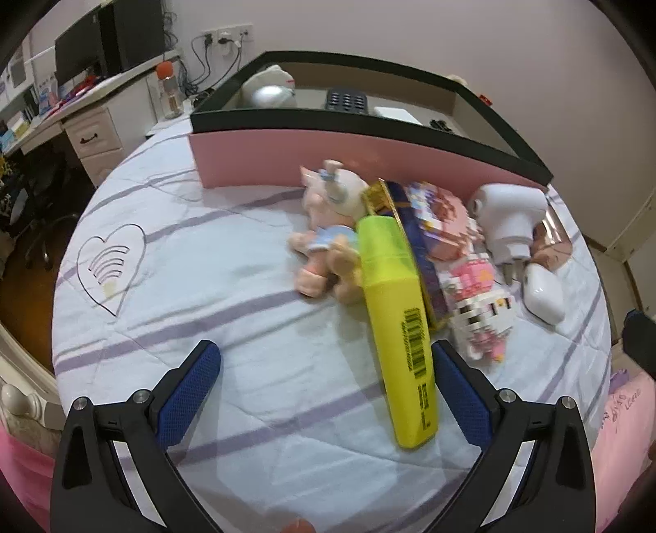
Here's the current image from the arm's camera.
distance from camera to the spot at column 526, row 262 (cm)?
Roughly 14.7 cm.

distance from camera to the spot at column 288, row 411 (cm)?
Roughly 9.5 cm.

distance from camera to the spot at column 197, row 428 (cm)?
Roughly 8.5 cm.

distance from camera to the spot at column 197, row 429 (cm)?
Roughly 8.4 cm.

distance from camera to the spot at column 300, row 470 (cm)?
Roughly 8.1 cm.

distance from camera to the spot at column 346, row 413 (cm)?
Roughly 9.7 cm.

